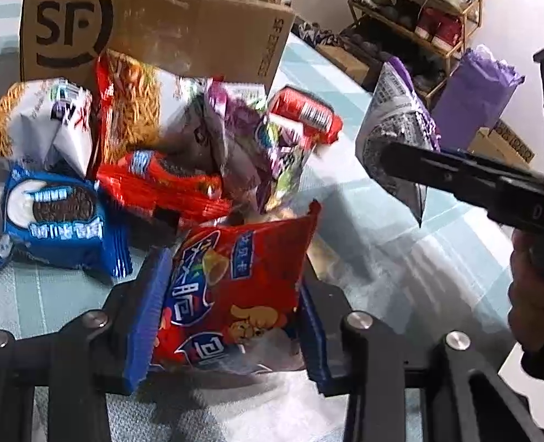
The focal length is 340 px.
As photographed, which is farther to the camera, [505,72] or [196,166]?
[505,72]

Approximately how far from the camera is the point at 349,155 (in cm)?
40.1

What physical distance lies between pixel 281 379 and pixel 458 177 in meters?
0.157

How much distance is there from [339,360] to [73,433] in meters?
0.059

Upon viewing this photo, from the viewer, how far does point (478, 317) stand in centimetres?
29.5

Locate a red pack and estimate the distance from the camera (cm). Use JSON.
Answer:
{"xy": [161, 186], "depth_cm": 19.8}

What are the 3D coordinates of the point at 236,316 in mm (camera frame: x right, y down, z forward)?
(-11, 33, 113)

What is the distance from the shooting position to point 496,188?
0.153m

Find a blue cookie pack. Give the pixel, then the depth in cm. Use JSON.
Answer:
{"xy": [51, 219], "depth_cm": 17.3}

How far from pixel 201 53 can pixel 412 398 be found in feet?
1.101

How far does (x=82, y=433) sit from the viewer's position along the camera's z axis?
45 millimetres

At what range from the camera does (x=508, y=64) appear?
1.514 meters

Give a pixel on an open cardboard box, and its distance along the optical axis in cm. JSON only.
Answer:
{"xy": [150, 26], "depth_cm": 23.6}

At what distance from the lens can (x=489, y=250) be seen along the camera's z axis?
0.381 m

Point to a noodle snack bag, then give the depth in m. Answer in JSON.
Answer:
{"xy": [28, 120], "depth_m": 0.182}

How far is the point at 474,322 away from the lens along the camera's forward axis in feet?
0.945

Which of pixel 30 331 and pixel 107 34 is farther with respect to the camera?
pixel 107 34

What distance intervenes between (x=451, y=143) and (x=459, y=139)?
0.063 metres

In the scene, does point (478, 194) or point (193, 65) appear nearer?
point (478, 194)

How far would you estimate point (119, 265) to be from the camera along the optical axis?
0.193 metres

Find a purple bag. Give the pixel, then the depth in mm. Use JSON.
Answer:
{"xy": [481, 92], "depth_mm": 1421}

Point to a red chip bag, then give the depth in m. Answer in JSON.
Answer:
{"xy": [238, 280], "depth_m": 0.116}

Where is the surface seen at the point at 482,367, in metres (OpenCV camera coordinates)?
(0.052, 0.037, 0.066)
